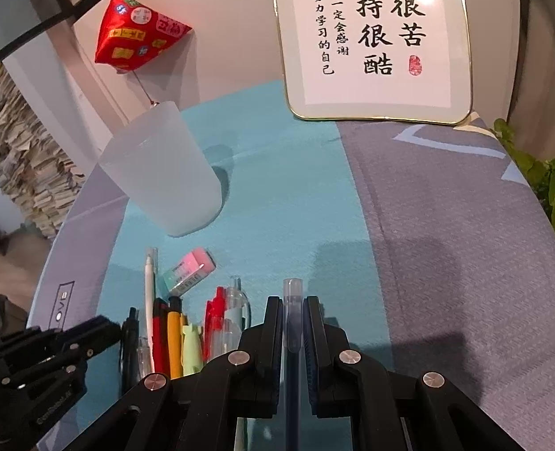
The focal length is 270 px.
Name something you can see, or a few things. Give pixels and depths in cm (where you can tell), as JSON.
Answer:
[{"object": "red ornament", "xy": [134, 37], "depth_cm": 37.1}, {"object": "framed calligraphy sign", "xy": [374, 28], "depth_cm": 19.8}, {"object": "clear cap", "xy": [293, 330]}]

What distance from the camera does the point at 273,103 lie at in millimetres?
329

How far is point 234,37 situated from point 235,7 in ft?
0.237

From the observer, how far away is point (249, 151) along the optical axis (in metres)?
0.277

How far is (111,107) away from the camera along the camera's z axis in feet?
1.962

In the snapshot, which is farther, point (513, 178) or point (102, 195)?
point (102, 195)

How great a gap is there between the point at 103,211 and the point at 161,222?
16.0 centimetres

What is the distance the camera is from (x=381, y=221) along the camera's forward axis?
0.592ft

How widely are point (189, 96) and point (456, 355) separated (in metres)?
0.699

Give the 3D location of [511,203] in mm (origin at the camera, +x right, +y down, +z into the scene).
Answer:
(177, -19, 151)

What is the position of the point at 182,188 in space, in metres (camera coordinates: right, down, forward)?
(-0.072, -0.028, 0.199)

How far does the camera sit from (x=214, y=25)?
455 mm

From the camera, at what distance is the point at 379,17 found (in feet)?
0.621

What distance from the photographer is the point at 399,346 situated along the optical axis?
129 mm

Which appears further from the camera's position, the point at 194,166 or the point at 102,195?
the point at 102,195

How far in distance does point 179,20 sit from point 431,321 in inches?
25.79

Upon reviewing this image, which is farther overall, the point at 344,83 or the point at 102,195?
the point at 102,195

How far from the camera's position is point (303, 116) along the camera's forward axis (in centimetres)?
27.6
